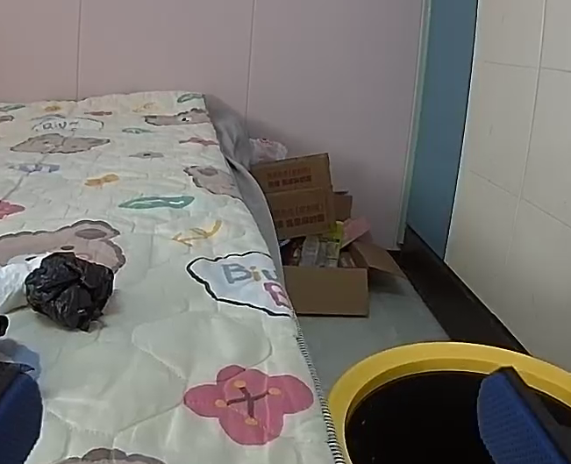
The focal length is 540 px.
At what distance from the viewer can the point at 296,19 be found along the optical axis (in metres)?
1.746

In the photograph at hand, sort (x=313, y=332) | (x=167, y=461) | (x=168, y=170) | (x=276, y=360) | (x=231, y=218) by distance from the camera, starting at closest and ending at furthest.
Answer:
(x=167, y=461) → (x=276, y=360) → (x=231, y=218) → (x=168, y=170) → (x=313, y=332)

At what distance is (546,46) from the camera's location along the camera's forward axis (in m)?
1.082

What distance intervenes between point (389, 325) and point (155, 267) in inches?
48.76

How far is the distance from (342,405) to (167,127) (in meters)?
1.113

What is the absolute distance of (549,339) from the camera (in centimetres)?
107.2

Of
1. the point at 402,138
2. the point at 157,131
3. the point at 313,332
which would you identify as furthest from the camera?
the point at 402,138

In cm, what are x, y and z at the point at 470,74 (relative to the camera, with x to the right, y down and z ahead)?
(54.6, -45.8, 146.8)

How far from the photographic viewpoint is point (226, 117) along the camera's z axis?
1686 mm

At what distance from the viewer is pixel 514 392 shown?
97 mm

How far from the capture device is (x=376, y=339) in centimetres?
155.8

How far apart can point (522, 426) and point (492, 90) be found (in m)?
1.418

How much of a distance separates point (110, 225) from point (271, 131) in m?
1.289

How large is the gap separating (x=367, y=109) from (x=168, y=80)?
0.709m

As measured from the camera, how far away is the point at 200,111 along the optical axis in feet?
5.221

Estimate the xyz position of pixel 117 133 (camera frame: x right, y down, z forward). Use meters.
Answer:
(-0.419, -0.244, 1.283)

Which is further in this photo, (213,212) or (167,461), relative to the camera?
(213,212)

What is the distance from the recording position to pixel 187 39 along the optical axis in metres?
1.731

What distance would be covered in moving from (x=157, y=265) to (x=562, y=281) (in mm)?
881

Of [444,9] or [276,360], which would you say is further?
[444,9]

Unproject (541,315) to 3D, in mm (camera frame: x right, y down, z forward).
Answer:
(576, 189, 1106)

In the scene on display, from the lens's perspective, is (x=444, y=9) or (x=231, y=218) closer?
(x=231, y=218)

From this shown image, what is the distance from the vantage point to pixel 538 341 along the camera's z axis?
1.111 metres
